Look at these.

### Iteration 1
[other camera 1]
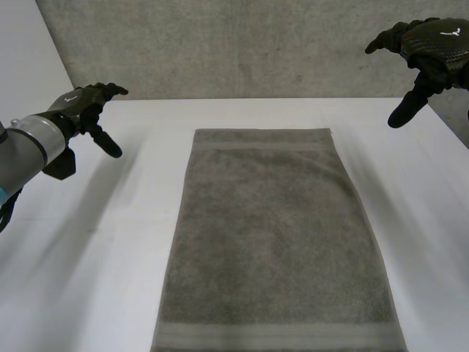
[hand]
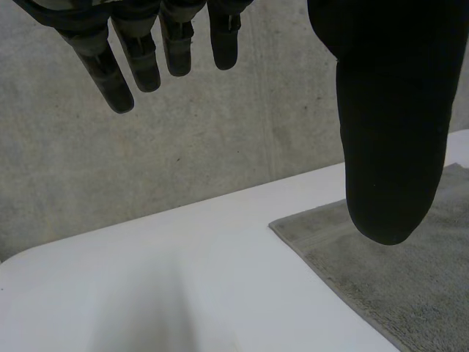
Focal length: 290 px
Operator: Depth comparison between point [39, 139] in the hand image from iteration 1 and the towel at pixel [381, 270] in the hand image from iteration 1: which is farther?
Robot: Point [39, 139] in the hand image from iteration 1.

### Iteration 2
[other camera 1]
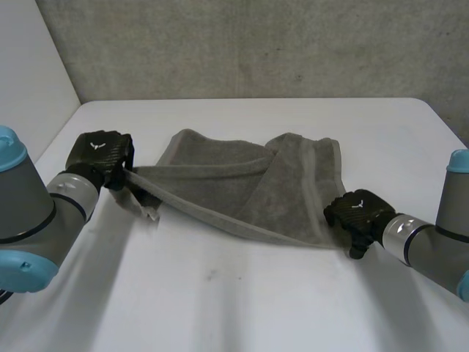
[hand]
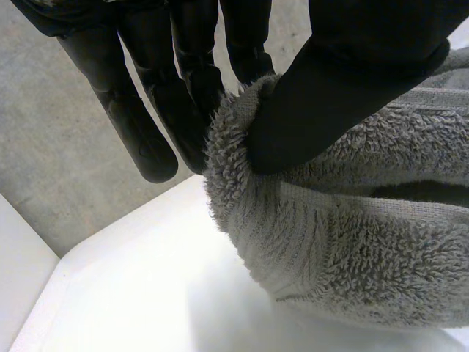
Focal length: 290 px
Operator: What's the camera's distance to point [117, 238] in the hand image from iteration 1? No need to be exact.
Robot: 52 centimeters.
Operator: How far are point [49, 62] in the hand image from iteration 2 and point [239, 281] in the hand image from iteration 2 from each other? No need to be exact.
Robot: 55 centimeters.
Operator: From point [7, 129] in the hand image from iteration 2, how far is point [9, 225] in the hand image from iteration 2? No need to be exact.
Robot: 19 centimeters.
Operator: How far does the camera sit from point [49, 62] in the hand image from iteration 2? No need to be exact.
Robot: 54 centimeters.
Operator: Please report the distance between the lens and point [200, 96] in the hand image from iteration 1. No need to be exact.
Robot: 58 centimeters.
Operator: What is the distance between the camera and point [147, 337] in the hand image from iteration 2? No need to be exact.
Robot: 27 centimeters.
